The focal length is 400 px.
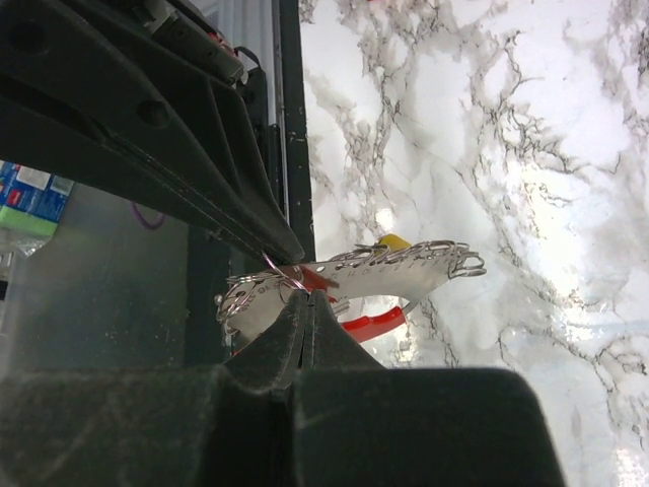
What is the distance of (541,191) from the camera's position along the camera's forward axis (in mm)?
310

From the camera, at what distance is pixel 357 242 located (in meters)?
0.37

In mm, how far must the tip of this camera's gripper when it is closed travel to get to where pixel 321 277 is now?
30

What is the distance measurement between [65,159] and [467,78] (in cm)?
35.1

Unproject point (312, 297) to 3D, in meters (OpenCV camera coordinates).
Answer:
(-0.005, 0.017, 0.133)

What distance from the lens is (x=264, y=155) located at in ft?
1.45

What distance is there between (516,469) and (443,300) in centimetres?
30.3

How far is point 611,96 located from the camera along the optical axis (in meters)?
0.31

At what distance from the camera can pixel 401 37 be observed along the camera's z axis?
0.42 m

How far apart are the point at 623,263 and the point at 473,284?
10.0 cm

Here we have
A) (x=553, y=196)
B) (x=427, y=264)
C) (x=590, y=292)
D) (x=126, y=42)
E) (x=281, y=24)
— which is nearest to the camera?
(x=126, y=42)

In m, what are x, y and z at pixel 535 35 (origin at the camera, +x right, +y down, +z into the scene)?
(0.185, -0.186, 0.349)

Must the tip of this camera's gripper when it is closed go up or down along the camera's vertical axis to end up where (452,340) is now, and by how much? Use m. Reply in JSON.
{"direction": "down", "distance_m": 0.054}

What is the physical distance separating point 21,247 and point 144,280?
0.870 ft

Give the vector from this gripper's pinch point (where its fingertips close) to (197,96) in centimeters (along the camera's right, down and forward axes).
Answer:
(-4.3, -7.6, 0.1)

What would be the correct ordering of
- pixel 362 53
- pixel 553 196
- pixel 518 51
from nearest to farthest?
pixel 553 196 < pixel 518 51 < pixel 362 53

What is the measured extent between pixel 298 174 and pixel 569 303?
0.911ft

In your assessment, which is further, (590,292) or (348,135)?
(348,135)

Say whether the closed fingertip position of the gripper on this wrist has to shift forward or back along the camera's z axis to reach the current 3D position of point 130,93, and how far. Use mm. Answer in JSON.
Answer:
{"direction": "back", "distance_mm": 41}

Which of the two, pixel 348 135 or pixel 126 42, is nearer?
pixel 126 42

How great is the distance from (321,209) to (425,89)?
0.15m

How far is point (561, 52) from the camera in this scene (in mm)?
334

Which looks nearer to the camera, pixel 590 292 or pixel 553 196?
pixel 590 292

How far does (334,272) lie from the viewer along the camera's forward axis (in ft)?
0.60

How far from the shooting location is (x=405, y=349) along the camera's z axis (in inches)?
12.71

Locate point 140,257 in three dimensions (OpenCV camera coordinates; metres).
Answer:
(-0.235, 0.014, 0.498)

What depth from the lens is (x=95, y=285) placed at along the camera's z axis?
52.3 centimetres
